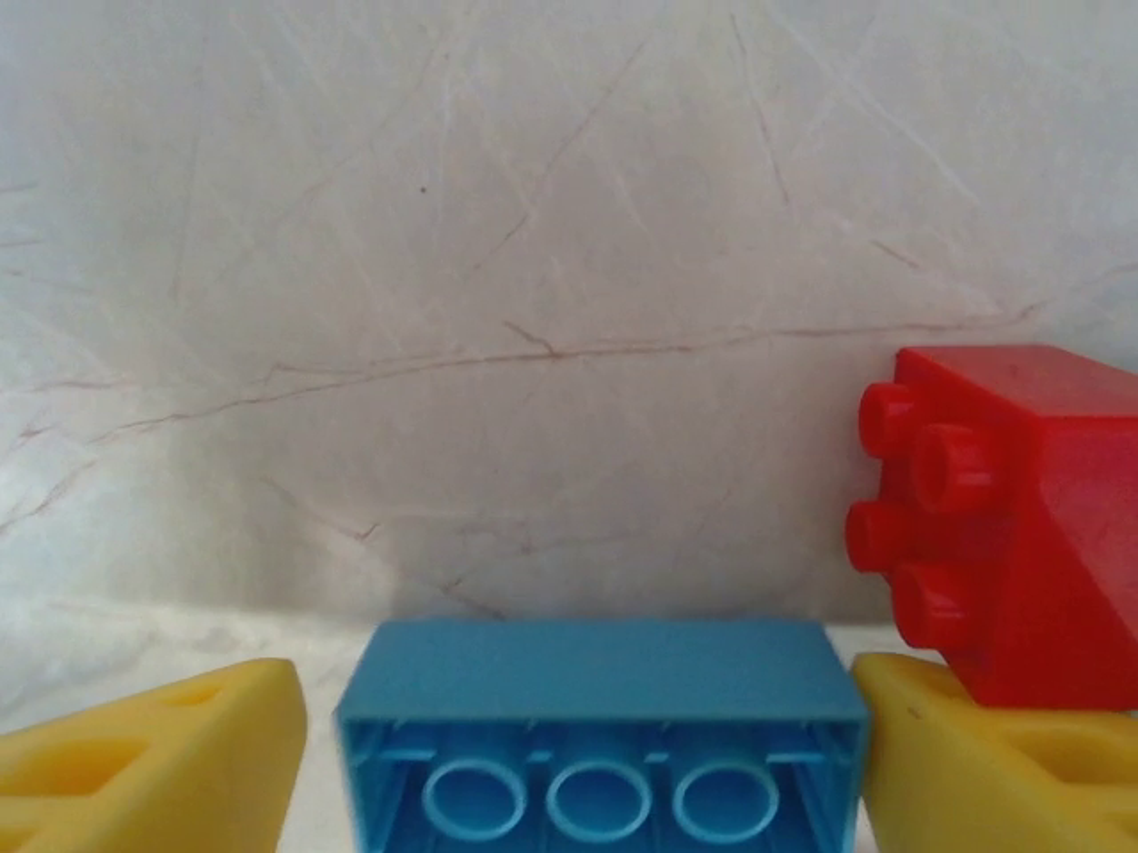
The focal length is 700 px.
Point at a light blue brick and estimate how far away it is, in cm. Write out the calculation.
Location: (596, 713)
Edge pixels: (340, 735), (866, 735)
Span in pixels = 866 - 340 = 526 px
Actual span: about 6.1 cm
Distance from the camera = focal length * actual span / span in pixels = 700 * 6.1 / 526 = 8.1 cm
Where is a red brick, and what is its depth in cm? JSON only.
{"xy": [1023, 535], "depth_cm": 6.5}
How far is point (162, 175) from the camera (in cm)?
8.7
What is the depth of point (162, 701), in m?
0.076
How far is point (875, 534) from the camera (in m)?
0.086
